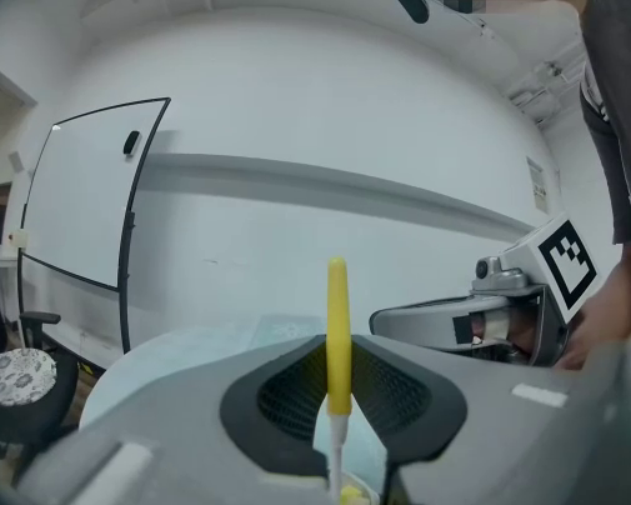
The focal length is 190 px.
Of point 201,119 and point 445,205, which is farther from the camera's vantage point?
point 445,205

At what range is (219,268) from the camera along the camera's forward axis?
950 mm

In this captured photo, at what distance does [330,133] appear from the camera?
2.841 feet

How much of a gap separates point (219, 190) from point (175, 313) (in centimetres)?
71.4

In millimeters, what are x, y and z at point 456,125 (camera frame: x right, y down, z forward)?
(1000, -917, 963)

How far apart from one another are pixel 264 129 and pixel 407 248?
104.2cm

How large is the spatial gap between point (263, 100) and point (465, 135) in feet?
4.538

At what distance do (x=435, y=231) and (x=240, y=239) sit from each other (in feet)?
3.871

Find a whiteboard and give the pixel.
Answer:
(85, 198)

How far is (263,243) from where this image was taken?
0.977 metres

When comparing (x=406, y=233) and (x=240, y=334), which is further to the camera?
(x=406, y=233)

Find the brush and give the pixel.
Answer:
(335, 334)

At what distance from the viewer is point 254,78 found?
0.848m

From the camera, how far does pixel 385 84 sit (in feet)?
3.025

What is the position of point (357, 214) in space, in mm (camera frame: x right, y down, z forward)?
(239, -217, 1030)

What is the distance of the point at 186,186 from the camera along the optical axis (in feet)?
3.097

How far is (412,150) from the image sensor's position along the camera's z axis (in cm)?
90.7

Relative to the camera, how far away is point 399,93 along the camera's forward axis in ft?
3.043

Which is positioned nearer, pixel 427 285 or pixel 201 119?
pixel 201 119
